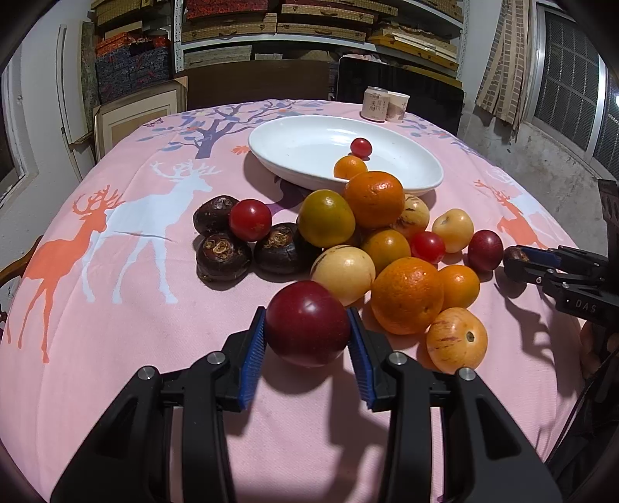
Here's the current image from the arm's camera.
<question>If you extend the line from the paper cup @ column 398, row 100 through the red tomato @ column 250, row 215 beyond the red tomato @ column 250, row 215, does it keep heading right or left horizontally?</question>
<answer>left</answer>
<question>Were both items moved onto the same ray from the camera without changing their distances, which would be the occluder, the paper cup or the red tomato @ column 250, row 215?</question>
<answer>the red tomato</answer>
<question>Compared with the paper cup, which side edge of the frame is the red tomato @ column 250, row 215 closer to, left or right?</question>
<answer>left</answer>
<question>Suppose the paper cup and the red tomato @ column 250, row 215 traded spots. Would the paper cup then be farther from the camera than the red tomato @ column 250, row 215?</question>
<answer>no</answer>
